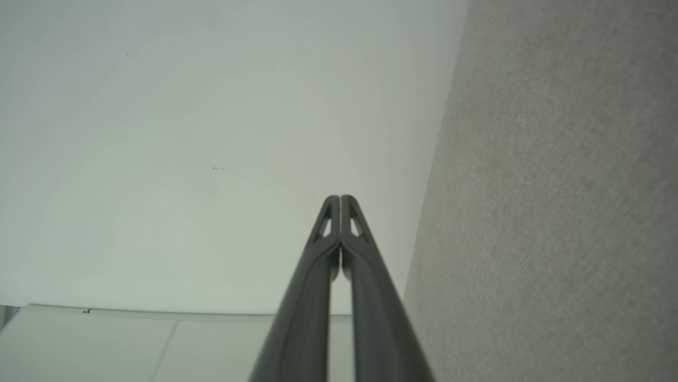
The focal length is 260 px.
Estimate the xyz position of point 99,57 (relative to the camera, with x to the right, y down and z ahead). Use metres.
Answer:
(-0.471, -0.258, 0.483)

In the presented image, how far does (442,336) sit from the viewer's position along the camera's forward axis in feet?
1.033

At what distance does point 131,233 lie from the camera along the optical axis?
673 millimetres

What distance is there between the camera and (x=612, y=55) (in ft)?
0.394

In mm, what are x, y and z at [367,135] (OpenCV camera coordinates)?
(65, -114, 558)

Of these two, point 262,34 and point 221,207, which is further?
point 221,207

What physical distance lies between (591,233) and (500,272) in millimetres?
87

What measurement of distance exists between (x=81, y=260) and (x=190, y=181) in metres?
0.470

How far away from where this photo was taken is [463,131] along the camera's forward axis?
0.268 meters

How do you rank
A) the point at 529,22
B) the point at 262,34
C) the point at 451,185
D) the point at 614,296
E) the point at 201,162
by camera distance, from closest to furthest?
the point at 614,296
the point at 529,22
the point at 451,185
the point at 262,34
the point at 201,162

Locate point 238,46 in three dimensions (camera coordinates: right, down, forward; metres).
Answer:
(-0.189, -0.269, 0.485)

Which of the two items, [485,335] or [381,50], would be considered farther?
[381,50]

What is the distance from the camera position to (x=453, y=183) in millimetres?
289

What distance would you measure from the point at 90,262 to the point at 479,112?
1.019m

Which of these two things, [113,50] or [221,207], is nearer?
[113,50]

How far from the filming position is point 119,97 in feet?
1.707

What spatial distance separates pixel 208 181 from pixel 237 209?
0.318 feet

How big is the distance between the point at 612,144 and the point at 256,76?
52.8 cm

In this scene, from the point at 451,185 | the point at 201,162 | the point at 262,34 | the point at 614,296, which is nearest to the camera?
the point at 614,296

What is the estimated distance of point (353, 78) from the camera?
50.9cm

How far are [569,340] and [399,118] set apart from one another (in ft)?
1.514

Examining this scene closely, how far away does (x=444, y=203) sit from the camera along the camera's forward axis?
31.8cm

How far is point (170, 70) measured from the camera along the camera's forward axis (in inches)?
19.71
